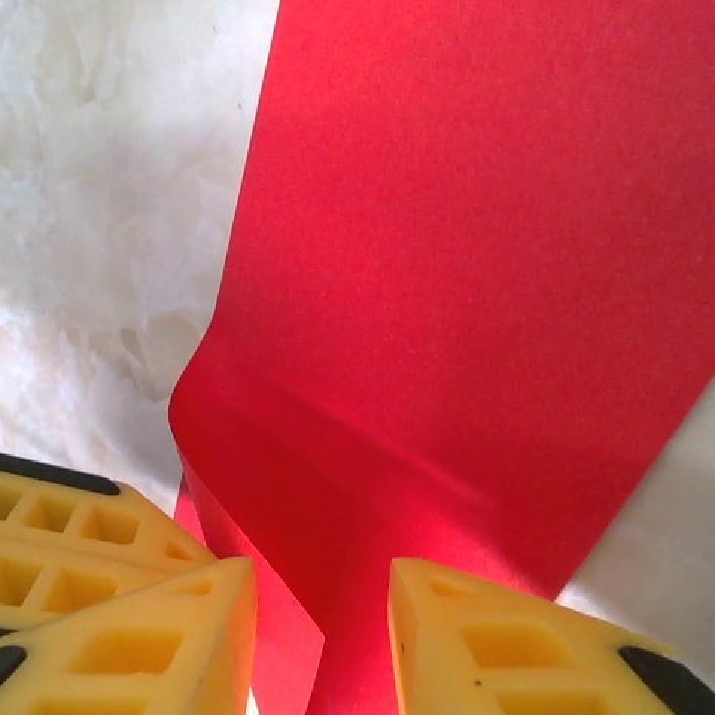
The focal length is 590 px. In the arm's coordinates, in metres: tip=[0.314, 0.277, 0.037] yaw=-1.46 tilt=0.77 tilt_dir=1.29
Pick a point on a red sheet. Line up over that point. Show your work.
Red sheet: at (499, 268)
Spot straight below the gripper: (414, 529)
Gap right in the picture ≈ 0.016 m
Gap up in the picture ≈ 0.050 m
Picture right, in the arm's axes = (cos(yaw), sin(yaw)) = (cos(-1.46), sin(-1.46)) = (0.111, -0.994)
Picture up, in the arm's axes = (-sin(yaw), cos(yaw)) = (0.994, 0.111)
Move = gap right · picture right + gap up · picture up = 0.016 · (0.111, -0.994) + 0.050 · (0.994, 0.111) = (0.051, -0.010) m
New position = tip + move = (0.314, 0.277) + (0.051, -0.010) = (0.365, 0.267) m
Distance to move = √(0.051² + (-0.010)²) = 0.052 m
Lined up already (within 0.02 m)? 0.052 ≥ 0.02, so no
